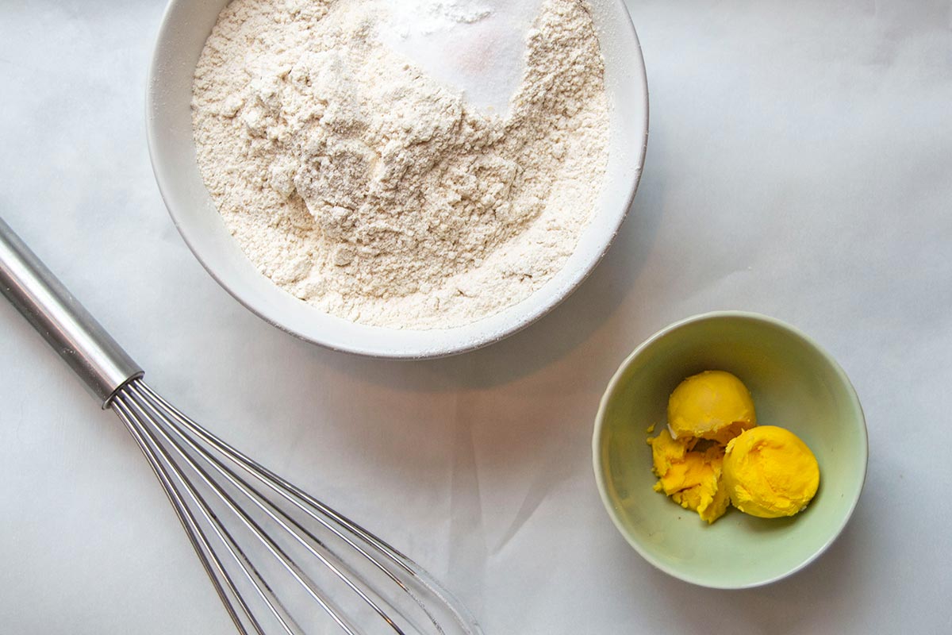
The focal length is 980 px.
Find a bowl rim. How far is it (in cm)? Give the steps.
Location: (617, 382)
Edges: (600, 491), (857, 394)
Apparent span = √((857 − 600)² + (491 − 394)²) = 275 px
True span ≈ 9.5 cm
Distance = focal length × true span ÷ apparent span = 980 × 9.5 ÷ 275 = 33.9 cm
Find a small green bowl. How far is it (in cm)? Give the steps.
Location: (777, 401)
Edges: (680, 578), (781, 323)
Apparent span = √((781 − 680)² + (578 − 323)²) = 274 px
True span ≈ 9.8 cm
Distance = focal length × true span ÷ apparent span = 980 × 9.8 ÷ 274 = 35.1 cm
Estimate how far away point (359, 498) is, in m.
0.378
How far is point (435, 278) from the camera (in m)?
0.342
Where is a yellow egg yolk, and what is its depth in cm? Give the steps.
Location: (770, 472)
Edges: (725, 452), (815, 493)
Apparent span = √((815 − 725)² + (493 − 452)²) = 99 px
True span ≈ 3.4 cm
Distance = focal length × true span ÷ apparent span = 980 × 3.4 ÷ 99 = 33.7 cm
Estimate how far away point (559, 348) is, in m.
0.379
